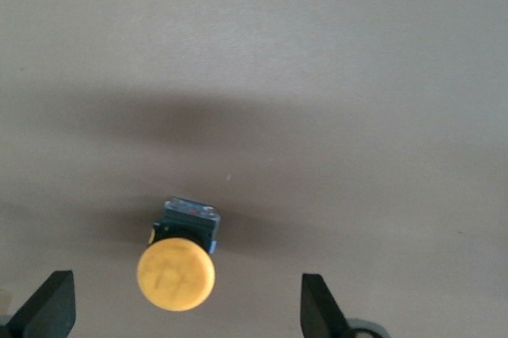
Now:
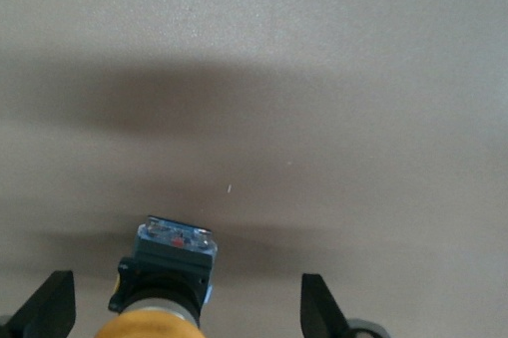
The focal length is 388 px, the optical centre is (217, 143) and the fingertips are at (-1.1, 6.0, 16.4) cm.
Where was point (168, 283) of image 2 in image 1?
[186, 232]
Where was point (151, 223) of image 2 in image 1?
[174, 201]
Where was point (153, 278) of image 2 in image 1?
[176, 230]
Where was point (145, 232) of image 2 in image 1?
[170, 206]
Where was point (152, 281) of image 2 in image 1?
[175, 231]
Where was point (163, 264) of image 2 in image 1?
[182, 224]
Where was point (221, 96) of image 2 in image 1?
[224, 116]
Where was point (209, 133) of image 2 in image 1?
[215, 140]
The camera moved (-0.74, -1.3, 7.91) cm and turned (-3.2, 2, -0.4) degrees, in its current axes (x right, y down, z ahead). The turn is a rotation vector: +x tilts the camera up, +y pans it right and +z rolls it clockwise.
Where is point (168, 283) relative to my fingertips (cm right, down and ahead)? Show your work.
Match in image 1: (186, 232)
Lens distortion: small
With the camera's turn undone = (186, 232) rotated by (3.2, -2, 0.4) degrees = (172, 209)
Shift in y = 209 - 283 = -74 px
Pixels from centre = 209 - 143 = 66 px
Depth = (focal length × move down - pixels from centre × move ahead) / shift = (388 × (-1.3) - 66 × 7.91) / (-74) = (-504.4 - 522.06) / (-74) = -1026.46 / (-74) = 13.9 cm
Right of the camera = (x - centre x) × depth / focal length = (168 - 217) × 13.9 / 388 = -1.8 cm
Down from the camera = (y - centre y) × depth / focal length = (283 - 143) × 13.9 / 388 = 5.0 cm
From the fingertips = (right, down, depth) - fingertips = (-1.8, 5.0, 13.9) - (-1.1, 6.0, 16.4) = (-0.7, -1.0, -2.5) cm
Between the fingers? maybe
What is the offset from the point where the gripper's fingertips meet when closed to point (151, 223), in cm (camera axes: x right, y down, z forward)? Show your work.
Match in image 1: (174, 201)
Lens distortion: small
With the camera's turn undone = (174, 201) rotated by (3.2, -2, 0.4) degrees = (160, 179)
Shift in y = 179 - 223 = -44 px
Pixels from centre = 179 - 143 = 36 px
Depth = (focal length × move down - pixels from centre × move ahead) / shift = (388 × (-1.3) - 36 × 7.91) / (-44) = (-504.4 - 284.76) / (-44) = -789.16 / (-44) = 17.9 cm
Right of the camera = (x - centre x) × depth / focal length = (151 - 217) × 17.9 / 388 = -3.0 cm
Down from the camera = (y - centre y) × depth / focal length = (223 - 143) × 17.9 / 388 = 3.7 cm
From the fingertips = (right, down, depth) - fingertips = (-3.0, 3.7, 17.9) - (-1.1, 6.0, 16.4) = (-1.9, -2.3, 1.5) cm
Between the fingers? no
